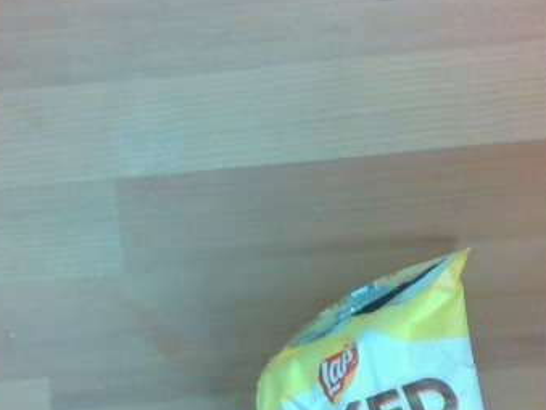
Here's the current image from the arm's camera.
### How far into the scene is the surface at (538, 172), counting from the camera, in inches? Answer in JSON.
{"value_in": 17.5}

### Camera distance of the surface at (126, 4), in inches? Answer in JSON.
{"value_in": 17.3}

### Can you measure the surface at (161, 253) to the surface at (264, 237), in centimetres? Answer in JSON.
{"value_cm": 4.7}

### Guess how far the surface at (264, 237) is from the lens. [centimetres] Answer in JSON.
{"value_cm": 43.5}

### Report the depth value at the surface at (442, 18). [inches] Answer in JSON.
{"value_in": 17.6}

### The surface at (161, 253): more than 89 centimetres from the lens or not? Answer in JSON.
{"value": false}

